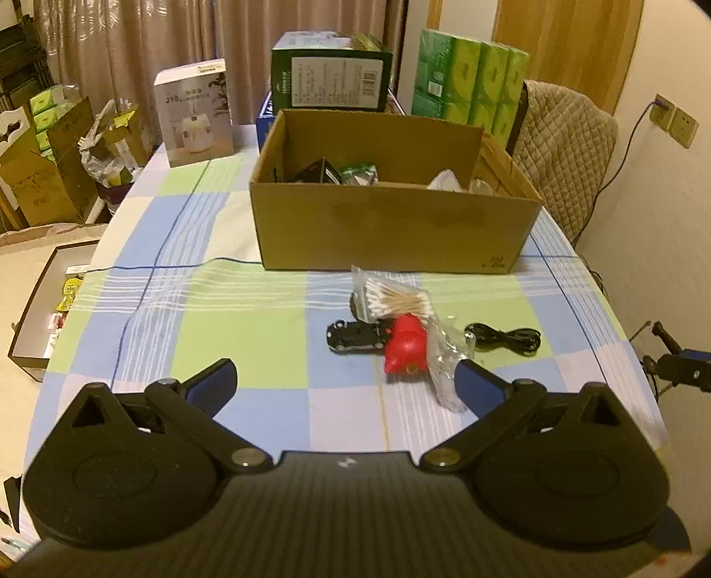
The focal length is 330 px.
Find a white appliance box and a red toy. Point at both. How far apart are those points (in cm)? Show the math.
White appliance box: pixel (193, 118), depth ~ 50.7 cm
Red toy: pixel (405, 349), depth ~ 30.0 cm
Gap across the image ~ 49.3 cm
Depth gap = 50.7 - 30.0 = 20.7 cm
Distance = sqrt(gap across the image**2 + depth gap**2) = sqrt(49.3**2 + 20.7**2) = 53.5 cm
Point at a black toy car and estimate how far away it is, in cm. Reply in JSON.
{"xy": [353, 336], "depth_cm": 33.4}
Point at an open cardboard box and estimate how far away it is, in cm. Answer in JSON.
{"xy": [391, 231], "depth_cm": 36.5}
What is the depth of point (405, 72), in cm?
121.8
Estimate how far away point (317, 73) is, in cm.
47.3
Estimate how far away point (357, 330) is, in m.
0.337
